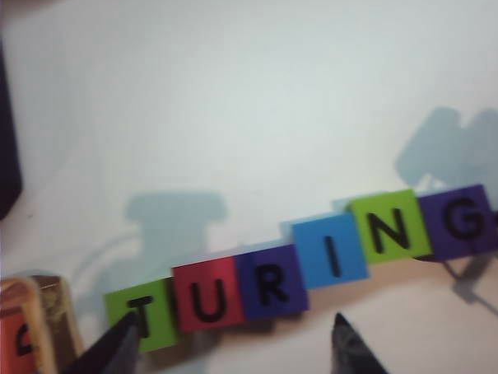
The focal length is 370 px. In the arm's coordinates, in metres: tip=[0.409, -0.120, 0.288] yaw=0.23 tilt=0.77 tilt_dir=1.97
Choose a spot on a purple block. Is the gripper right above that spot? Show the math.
Purple block: at (458, 217)
Going straight down, the gripper lands at: (297, 292)
Error right in the image ≈ 0.119 m
Error up in the image ≈ 0.058 m
Image right, in the arm's axes = (cos(yaw), sin(yaw)) = (cos(0.23), sin(0.23)) = (0.974, 0.228)
Image up, in the arm's axes = (-sin(yaw), cos(yaw)) = (-0.228, 0.974)
Move = error right · image right + error up · image up = 0.119 · (0.974, 0.228) + 0.058 · (-0.228, 0.974) = (0.103, 0.084) m
Target = tip + move = (0.409, -0.120) + (0.103, 0.084) = (0.512, -0.036) m
Length of the move = √(0.103² + 0.084²) = 0.133 m
Lined up (within 0.02 m)? 0.133 ≥ 0.02, so no
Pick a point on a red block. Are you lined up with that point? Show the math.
Red block: at (206, 285)
Going straight down, the gripper lands at: (297, 292)
Error right in the image ≈ -0.071 m
Error up in the image ≈ 0.003 m
Image right, in the arm's axes = (cos(yaw), sin(yaw)) = (cos(0.23), sin(0.23)) = (0.974, 0.228)
Image up, in the arm's axes = (-sin(yaw), cos(yaw)) = (-0.228, 0.974)
Move = error right · image right + error up · image up = -0.071 · (0.974, 0.228) + 0.003 · (-0.228, 0.974) = (-0.070, -0.013) m
Target = tip + move = (0.409, -0.120) + (-0.070, -0.013) = (0.339, -0.133) m
Length of the move = √((-0.070)² + (-0.013)²) = 0.071 m
Lined up (within 0.02 m)? 0.071 ≥ 0.02, so no
